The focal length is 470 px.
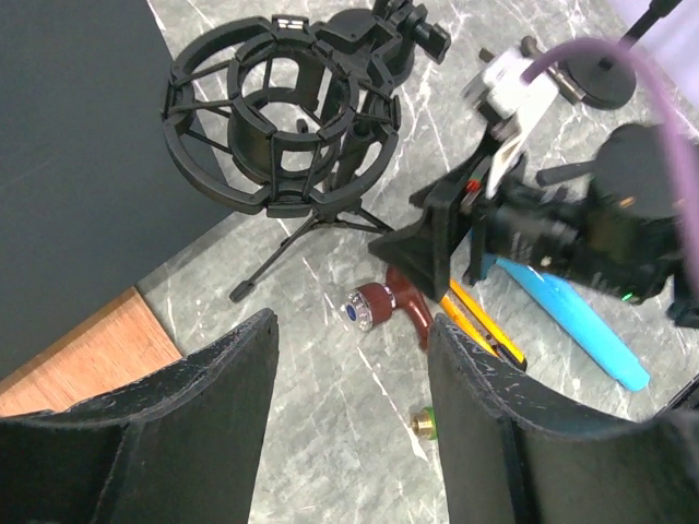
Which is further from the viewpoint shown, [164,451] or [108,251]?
[108,251]

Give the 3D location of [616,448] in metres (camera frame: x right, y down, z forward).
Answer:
(0.025, 0.017, 0.042)

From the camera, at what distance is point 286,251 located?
1.458ft

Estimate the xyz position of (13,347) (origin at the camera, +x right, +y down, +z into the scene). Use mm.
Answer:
(-230, 59, 331)

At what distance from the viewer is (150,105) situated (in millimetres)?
315

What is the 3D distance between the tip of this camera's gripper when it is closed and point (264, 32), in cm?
13.2

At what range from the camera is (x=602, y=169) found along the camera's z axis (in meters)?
0.231

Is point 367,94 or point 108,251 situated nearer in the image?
point 367,94

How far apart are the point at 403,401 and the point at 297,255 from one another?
16.4cm

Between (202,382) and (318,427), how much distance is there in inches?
12.96

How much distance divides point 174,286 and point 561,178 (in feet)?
1.407

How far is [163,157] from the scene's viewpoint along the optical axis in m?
0.341

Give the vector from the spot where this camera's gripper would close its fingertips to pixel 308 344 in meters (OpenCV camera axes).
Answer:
(-0.037, 0.054, 0.269)

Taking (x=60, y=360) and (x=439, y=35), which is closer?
(x=439, y=35)

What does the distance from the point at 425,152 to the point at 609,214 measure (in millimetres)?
303

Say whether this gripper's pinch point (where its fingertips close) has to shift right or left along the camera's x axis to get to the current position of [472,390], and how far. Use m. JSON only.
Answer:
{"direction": "right", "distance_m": 0.021}

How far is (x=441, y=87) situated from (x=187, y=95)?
42.4 cm

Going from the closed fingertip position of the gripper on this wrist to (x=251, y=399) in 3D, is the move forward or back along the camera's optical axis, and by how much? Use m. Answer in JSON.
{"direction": "back", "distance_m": 0.034}

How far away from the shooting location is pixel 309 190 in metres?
0.191

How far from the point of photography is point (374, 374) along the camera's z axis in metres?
0.421

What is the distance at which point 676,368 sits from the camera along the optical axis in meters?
0.484

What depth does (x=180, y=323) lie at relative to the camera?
40.4 centimetres

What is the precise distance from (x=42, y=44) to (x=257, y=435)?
0.254m

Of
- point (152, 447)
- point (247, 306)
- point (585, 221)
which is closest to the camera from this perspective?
point (152, 447)

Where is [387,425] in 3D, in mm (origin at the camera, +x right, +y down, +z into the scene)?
(33, 142, 408)

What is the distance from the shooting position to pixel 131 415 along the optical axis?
69mm

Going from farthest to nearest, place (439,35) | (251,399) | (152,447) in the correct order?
(439,35), (251,399), (152,447)
